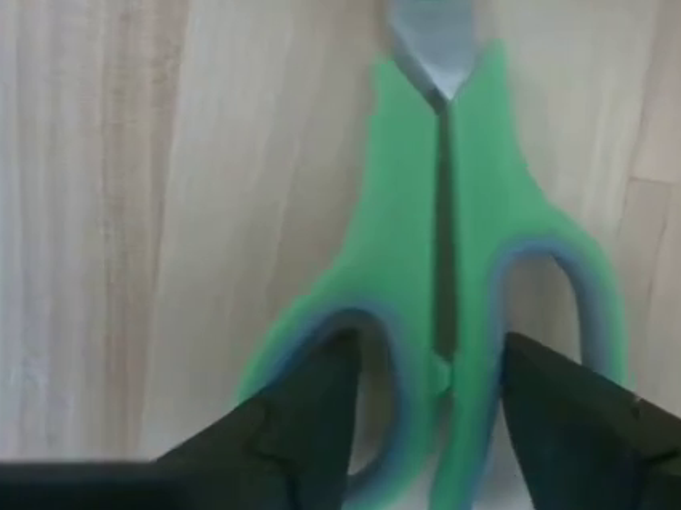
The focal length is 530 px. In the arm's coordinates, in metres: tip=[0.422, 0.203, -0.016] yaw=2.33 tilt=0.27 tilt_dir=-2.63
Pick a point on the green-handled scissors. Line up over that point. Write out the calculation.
Green-handled scissors: pixel (375, 284)
Where the gripper would land: (437, 365)
Offset right in the picture ≈ -0.013 m
Offset up in the picture ≈ 0.018 m
Picture right, in the arm's axes = (cos(yaw), sin(yaw)) = (cos(2.33), sin(2.33)) = (-0.688, 0.725)
Picture up, in the arm's axes = (-sin(yaw), cos(yaw)) = (-0.725, -0.688)
Move = offset right × picture right + offset up × picture up = -0.013 × (-0.688, 0.725) + 0.018 × (-0.725, -0.688) = (-0.004, -0.022) m
Goal = tip + move = (0.422, 0.203) + (-0.004, -0.022) = (0.418, 0.181) m
Distance to move = √((-0.004)² + (-0.022)²) = 0.022 m
Lined up before the move (within 0.02 m)? 0.022 ≥ 0.02, so no
